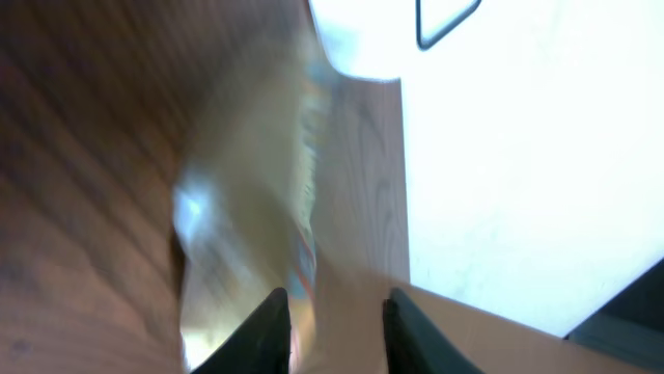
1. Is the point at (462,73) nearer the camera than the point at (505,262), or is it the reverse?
Going with the point at (462,73).
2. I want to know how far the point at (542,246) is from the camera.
It's 52.2 cm away.
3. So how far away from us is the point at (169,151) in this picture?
The camera is 15.5 cm from the point at (169,151).
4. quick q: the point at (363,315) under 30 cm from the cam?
no
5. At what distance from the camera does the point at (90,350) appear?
The point at (90,350) sits about 14.6 cm away.
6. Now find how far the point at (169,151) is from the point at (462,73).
Estimated: 31.3 cm.
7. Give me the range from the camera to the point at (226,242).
20.5 cm or so.
